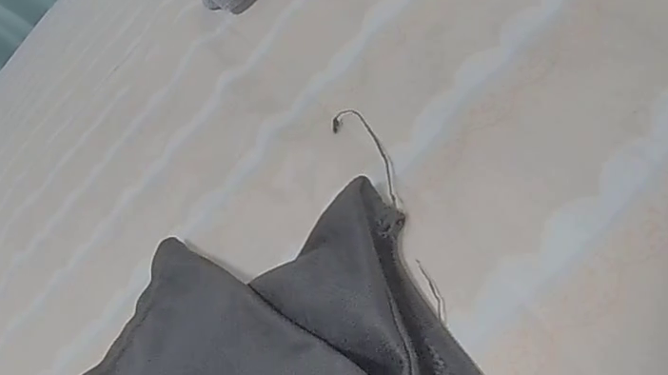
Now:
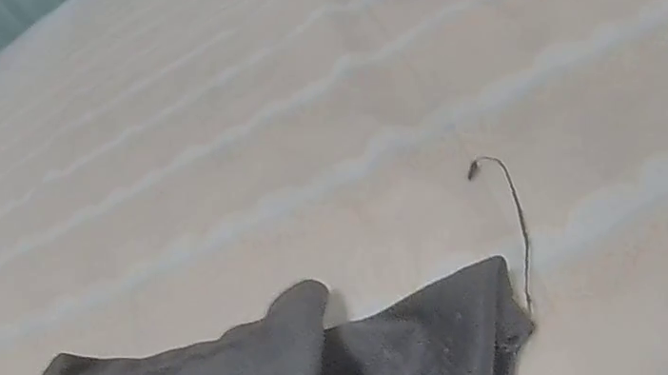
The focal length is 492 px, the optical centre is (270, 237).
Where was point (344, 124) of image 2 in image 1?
[236, 127]
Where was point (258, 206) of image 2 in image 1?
[190, 214]
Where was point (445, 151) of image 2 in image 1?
[314, 119]
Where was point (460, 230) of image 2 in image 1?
[338, 172]
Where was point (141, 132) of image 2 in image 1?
[82, 195]
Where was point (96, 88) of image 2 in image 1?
[31, 174]
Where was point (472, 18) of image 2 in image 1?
[311, 9]
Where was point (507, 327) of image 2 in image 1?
[380, 221]
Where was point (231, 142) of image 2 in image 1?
[156, 174]
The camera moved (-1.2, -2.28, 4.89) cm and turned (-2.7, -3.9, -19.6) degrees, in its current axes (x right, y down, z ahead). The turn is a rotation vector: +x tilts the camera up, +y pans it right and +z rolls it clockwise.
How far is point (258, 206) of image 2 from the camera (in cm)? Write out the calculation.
In image 1: (190, 214)
Lens distortion: small
Corrected for the turn = (190, 214) rotated by (2.7, 3.9, 19.6) degrees = (239, 172)
Shift in y = 172 − 206 = -34 px
Pixels from centre = 172 − 237 = -65 px
Depth = (focal length × move down − pixels from centre × move ahead) ÷ shift = (492 × (-2.28) − (-65) × 4.89) ÷ (-34) = (-1121.76 − (-317.85)) ÷ (-34) = -803.91 ÷ (-34) = 23.6 cm
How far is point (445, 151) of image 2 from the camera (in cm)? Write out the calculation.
In image 1: (314, 119)
Lens distortion: too large to triangulate
Depth ≈ 19.1 cm
